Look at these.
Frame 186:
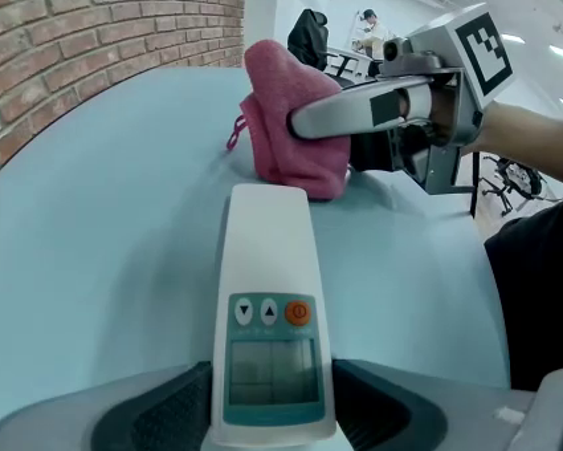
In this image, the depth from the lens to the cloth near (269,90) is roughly 13.8 cm.
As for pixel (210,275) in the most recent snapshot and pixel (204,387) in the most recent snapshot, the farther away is pixel (210,275) in the most recent snapshot.
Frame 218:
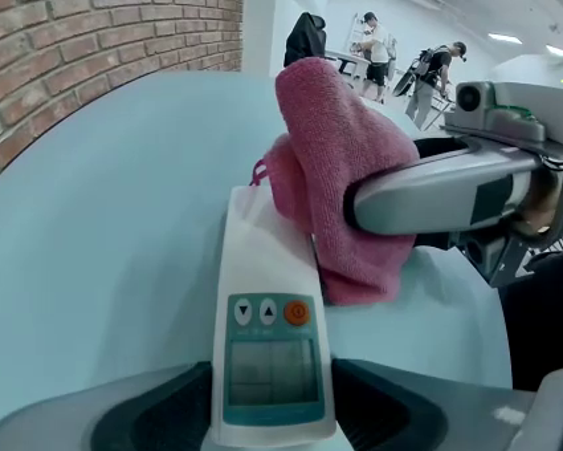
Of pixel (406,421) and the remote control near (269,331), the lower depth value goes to pixel (406,421).
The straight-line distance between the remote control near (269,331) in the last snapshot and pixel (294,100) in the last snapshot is 12.2 cm.
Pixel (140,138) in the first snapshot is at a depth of 21.6 cm.
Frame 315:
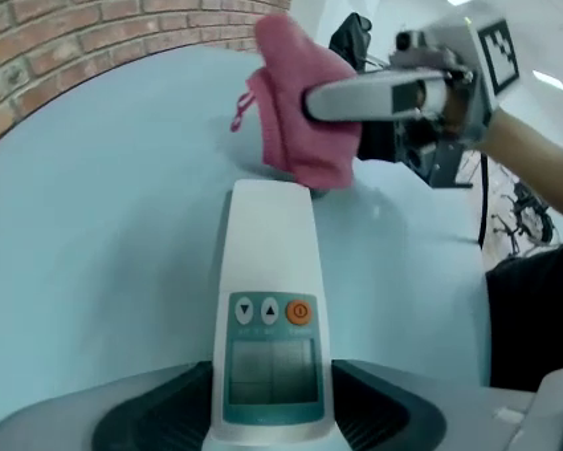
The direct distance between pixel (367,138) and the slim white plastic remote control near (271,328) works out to 18.7 cm.
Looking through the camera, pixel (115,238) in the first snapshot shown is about 12.4 cm away.
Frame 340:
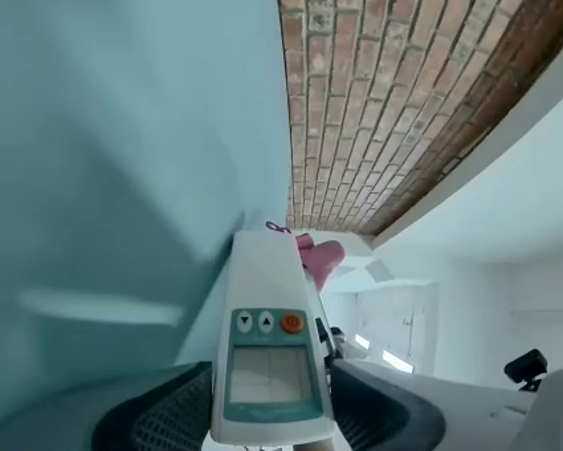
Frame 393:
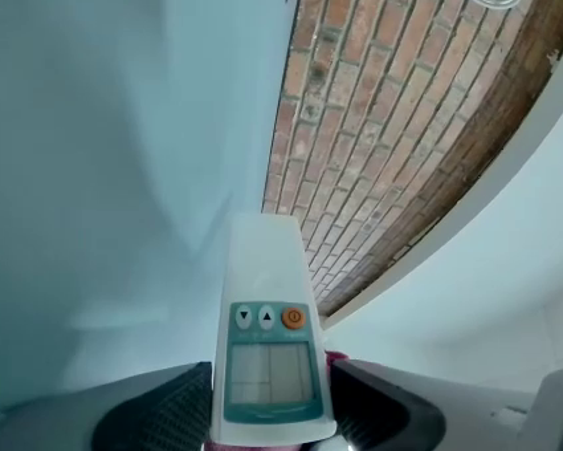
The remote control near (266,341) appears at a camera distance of 8.1 cm.
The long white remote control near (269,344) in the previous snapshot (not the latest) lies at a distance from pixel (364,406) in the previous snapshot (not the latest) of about 4.9 cm.
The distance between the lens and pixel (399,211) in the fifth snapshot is 70.4 cm.
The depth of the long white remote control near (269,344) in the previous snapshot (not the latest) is 8.1 cm.
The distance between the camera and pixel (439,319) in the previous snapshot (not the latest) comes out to 144.4 cm.
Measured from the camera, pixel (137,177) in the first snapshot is 16.9 cm away.
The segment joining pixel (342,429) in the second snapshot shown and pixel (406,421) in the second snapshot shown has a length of 5.7 cm.
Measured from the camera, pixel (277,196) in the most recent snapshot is 72.3 cm away.
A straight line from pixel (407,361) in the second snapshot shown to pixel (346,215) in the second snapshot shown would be 10.5 cm long.
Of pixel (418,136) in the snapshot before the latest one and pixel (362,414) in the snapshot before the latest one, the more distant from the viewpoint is pixel (418,136) in the snapshot before the latest one.
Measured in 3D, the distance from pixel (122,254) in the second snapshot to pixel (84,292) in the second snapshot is 3.9 cm.
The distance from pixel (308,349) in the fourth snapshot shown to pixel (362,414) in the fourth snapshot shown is 3.7 cm.
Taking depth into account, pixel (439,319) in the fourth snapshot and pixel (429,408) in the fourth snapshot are 213.8 cm apart.
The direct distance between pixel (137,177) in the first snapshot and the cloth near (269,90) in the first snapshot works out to 14.1 cm.
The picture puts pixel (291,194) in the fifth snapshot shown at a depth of 70.8 cm.
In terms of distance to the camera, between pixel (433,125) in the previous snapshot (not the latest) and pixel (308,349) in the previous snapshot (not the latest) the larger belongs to pixel (433,125) in the previous snapshot (not the latest).
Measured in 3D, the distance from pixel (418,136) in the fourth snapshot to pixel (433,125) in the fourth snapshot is 6.8 cm.
